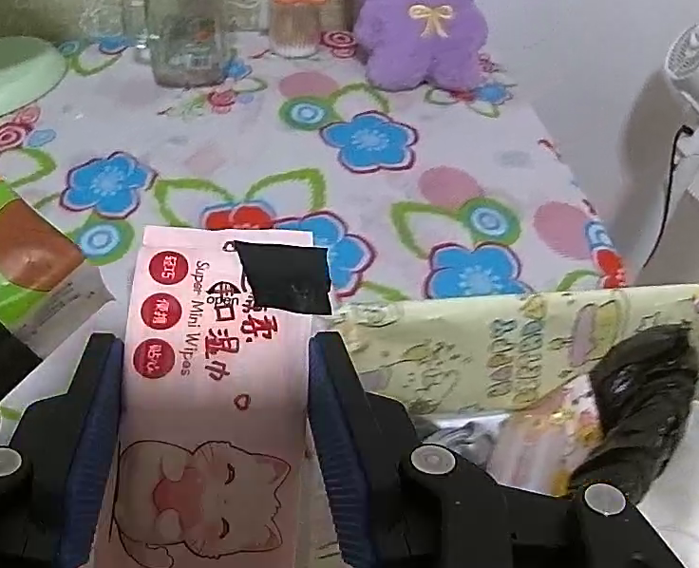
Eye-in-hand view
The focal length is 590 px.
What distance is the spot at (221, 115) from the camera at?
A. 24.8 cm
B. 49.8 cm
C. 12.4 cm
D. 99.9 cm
B
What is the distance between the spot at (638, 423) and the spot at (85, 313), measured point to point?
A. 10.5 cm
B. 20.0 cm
B
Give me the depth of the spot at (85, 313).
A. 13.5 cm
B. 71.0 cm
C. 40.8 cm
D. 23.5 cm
A
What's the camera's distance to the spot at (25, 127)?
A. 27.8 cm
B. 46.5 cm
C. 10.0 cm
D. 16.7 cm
B
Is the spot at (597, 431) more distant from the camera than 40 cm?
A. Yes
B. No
B
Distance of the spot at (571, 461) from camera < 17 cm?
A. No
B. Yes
A
